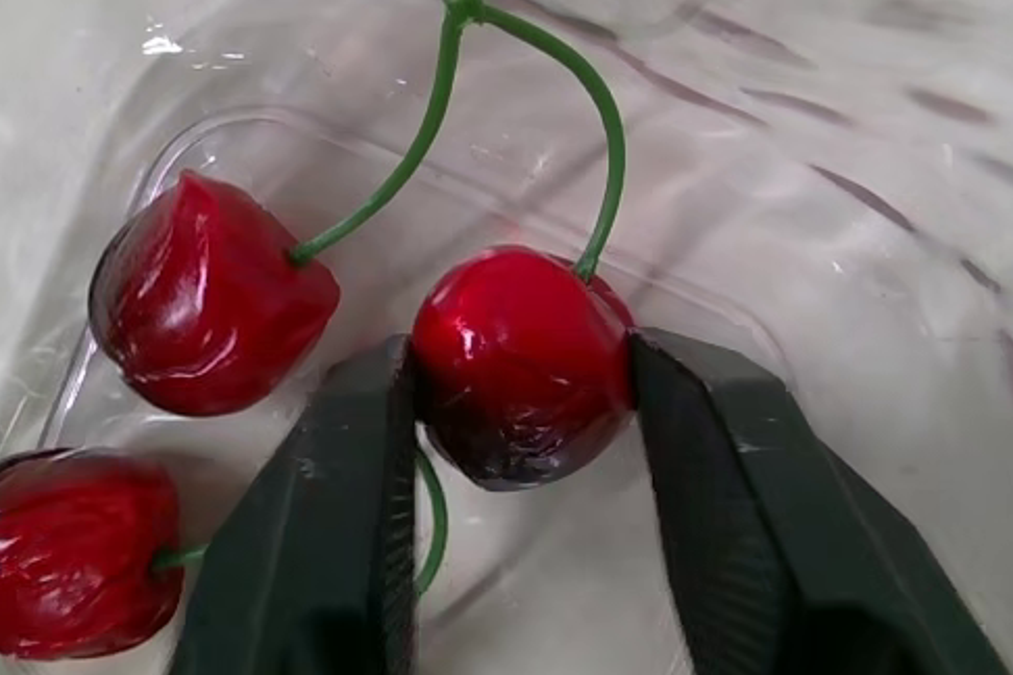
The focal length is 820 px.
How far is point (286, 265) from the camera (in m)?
0.107
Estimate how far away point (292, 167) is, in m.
0.125
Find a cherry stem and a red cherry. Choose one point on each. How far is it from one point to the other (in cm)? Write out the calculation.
Cherry stem: pixel (463, 5), depth ≈ 11.0 cm
Red cherry: pixel (205, 313), depth ≈ 10.1 cm
Gap across the image ≈ 5.2 cm
Depth gap = 11.0 - 10.1 = 0.9 cm
Straight-line distance = √(gap across the image² + depth gap²) = √(5.2² + 0.9²) = 5.3 cm
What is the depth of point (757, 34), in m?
0.113
